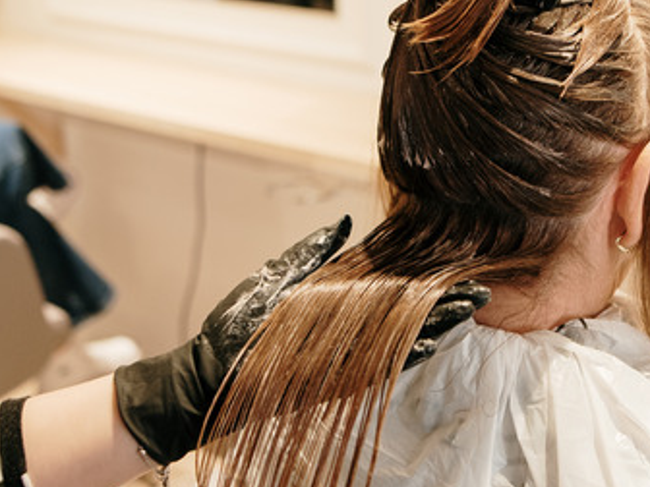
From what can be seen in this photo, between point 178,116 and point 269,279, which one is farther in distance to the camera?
point 178,116

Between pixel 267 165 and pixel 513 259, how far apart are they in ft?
4.52

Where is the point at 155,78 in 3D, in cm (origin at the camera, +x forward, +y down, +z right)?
(213, -35, -36)

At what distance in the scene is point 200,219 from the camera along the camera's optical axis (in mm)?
2318

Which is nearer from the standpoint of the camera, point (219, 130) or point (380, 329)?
point (380, 329)

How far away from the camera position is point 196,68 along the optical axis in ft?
7.28

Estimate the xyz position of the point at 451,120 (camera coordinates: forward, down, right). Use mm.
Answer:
(728, -93, 97)

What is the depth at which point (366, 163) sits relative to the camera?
5.02ft

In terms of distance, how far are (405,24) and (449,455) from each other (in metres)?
0.34

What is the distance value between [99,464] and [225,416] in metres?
0.20

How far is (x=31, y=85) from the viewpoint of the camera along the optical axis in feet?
6.73

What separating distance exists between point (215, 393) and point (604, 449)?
0.35 meters

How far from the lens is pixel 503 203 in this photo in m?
0.75

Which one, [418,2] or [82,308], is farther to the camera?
[82,308]

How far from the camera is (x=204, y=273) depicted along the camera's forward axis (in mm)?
2356

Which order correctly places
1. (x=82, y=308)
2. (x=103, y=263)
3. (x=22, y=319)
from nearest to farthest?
1. (x=22, y=319)
2. (x=82, y=308)
3. (x=103, y=263)

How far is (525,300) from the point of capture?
82cm

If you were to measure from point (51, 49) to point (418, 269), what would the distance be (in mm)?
1869

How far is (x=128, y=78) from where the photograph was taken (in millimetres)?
2125

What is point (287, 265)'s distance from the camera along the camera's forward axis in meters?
0.89

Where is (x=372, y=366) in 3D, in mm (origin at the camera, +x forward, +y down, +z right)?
(681, 88, 34)

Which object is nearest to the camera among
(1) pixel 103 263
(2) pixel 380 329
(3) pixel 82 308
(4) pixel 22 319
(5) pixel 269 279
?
(2) pixel 380 329

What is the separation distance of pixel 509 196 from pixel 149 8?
173 cm
